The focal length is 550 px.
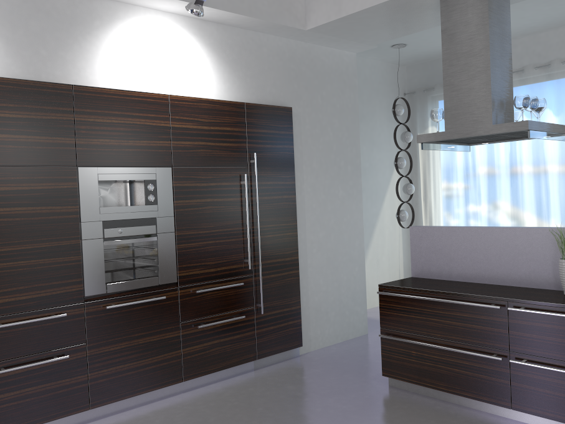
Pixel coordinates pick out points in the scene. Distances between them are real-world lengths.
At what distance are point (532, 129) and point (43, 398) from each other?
4.06 meters

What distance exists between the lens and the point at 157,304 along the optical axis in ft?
14.7

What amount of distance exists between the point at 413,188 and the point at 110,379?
178 inches

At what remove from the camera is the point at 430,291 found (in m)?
4.20

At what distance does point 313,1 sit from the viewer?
522 cm

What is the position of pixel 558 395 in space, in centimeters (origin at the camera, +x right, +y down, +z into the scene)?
(177, 117, 354)

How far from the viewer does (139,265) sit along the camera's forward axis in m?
4.37

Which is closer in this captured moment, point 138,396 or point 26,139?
point 26,139

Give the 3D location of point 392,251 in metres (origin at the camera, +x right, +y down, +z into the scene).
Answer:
(1.60, 0.58, 8.09)

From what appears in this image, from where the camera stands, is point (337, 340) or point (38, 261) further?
point (337, 340)

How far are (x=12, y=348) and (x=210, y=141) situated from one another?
224 centimetres

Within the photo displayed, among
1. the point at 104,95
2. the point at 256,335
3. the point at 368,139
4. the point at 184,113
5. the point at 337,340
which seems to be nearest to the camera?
the point at 104,95

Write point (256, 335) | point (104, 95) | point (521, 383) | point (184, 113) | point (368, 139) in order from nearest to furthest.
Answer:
point (521, 383) < point (104, 95) < point (184, 113) < point (256, 335) < point (368, 139)

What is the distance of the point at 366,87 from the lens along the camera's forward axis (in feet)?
25.4

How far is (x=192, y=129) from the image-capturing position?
15.5 ft

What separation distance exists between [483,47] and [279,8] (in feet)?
6.09

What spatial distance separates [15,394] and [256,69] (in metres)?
3.40

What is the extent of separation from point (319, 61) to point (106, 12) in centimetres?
237

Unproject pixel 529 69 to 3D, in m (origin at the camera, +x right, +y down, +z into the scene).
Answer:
(3.09, -1.78, 6.90)

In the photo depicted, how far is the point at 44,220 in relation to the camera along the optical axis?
3.89 meters

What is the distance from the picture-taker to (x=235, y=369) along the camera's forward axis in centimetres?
506

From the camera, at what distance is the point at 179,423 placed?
402 cm
